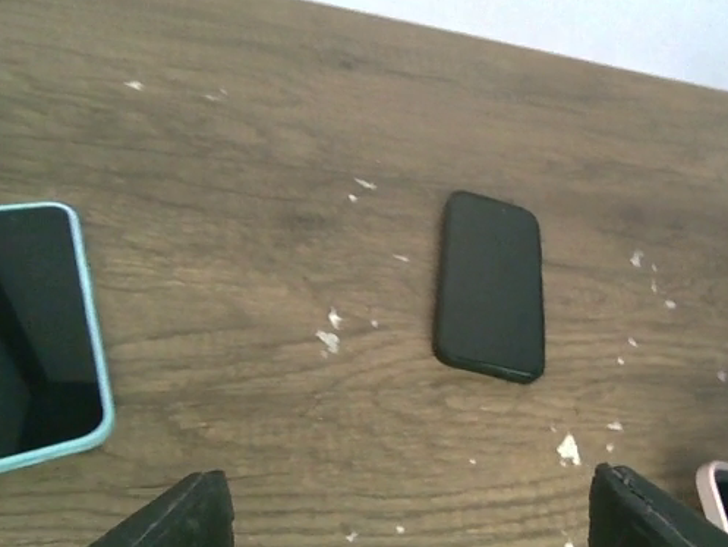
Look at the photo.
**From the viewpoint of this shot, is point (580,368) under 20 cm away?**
no

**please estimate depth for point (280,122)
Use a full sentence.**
The camera is separated from point (280,122) by 45.6 cm.

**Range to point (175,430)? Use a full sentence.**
The depth at point (175,430) is 30.1 cm.

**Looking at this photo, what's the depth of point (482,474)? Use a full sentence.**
From where the picture was taken, point (482,474) is about 32.4 cm away.

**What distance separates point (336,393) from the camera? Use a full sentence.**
The depth of point (336,393) is 33.3 cm.

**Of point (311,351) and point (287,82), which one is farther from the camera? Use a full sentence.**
In this photo, of point (287,82) and point (311,351), the more distant one is point (287,82).

